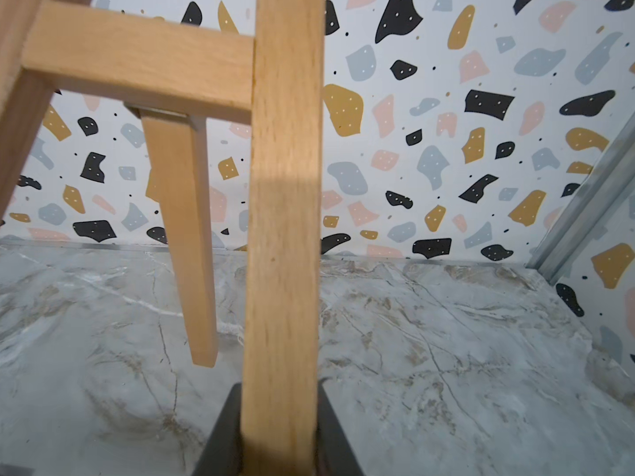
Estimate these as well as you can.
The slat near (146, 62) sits 82 millimeters from the camera.
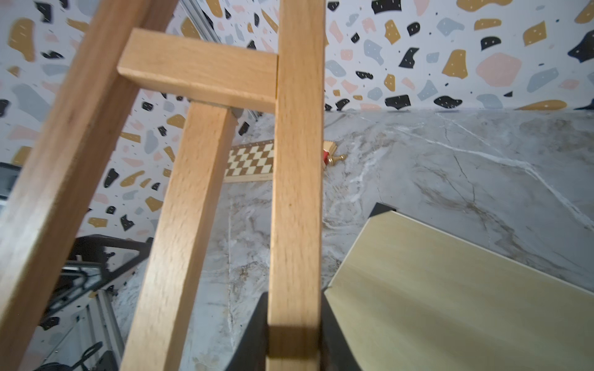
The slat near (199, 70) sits 87 millimeters from the camera.
